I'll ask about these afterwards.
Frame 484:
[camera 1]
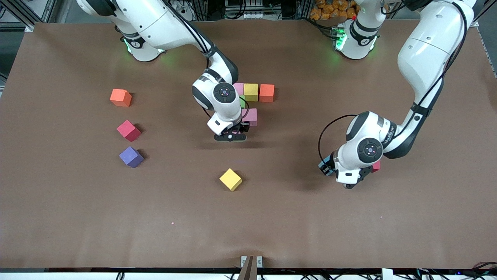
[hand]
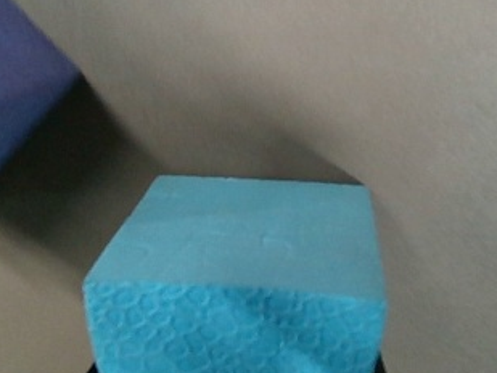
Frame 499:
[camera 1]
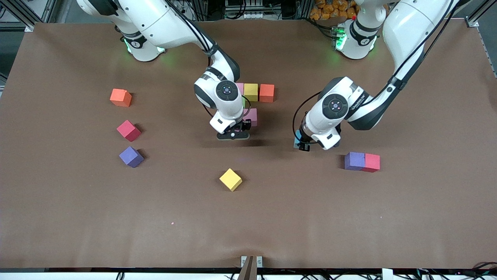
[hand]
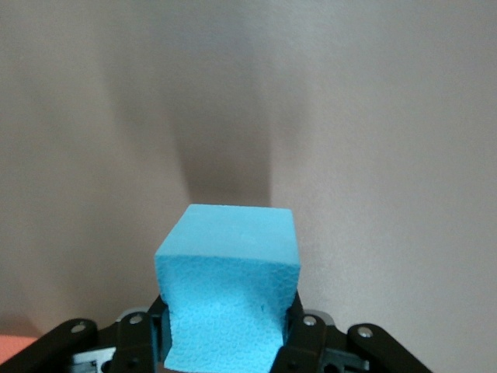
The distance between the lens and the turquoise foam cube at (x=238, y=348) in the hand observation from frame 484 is 12.7 cm.
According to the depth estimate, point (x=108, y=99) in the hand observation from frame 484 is 17.7 cm from the camera.
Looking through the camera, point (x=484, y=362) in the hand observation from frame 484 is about 18.9 cm away.
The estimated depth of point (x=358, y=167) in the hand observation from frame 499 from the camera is 22.4 cm.
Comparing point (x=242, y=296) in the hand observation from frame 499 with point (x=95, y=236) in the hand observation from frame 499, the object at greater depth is point (x=95, y=236) in the hand observation from frame 499.
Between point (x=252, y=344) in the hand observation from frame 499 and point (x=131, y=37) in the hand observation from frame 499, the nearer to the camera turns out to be point (x=252, y=344) in the hand observation from frame 499.
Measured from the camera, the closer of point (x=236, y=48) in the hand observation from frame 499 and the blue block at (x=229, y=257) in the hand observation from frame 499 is the blue block at (x=229, y=257) in the hand observation from frame 499.
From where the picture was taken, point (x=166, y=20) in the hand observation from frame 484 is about 16.7 cm away.
